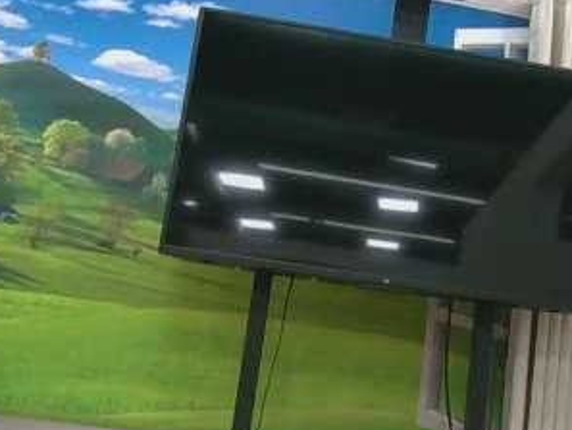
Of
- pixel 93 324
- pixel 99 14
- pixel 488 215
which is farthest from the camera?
pixel 99 14

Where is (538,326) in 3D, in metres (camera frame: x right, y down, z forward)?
(0.594, 0.262, 1.714)

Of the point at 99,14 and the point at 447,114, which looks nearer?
the point at 447,114

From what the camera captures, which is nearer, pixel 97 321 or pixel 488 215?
pixel 488 215

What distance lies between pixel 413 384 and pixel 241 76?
0.81 metres

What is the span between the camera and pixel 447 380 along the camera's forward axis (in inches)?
70.07

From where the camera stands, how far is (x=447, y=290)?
1.58 meters

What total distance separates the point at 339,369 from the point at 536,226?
566 mm

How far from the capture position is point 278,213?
1622 millimetres

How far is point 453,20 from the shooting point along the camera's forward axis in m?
2.05

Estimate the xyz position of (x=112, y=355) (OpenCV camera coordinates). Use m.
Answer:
(-0.399, 0.328, 1.765)

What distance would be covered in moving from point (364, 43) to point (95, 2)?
28.28 inches

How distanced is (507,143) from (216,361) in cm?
83.4

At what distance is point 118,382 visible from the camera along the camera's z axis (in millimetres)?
1748

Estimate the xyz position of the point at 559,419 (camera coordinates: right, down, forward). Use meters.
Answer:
(0.625, 0.465, 1.633)

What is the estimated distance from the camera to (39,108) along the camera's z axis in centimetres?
192.2

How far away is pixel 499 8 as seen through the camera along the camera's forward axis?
81.56 inches

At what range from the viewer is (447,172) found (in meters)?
1.65

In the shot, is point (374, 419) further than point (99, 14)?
No

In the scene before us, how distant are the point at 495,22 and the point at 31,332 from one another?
142.3cm

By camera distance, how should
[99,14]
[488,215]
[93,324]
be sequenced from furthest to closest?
[99,14], [93,324], [488,215]

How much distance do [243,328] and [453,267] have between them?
1.721ft

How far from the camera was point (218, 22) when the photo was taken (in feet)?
5.67
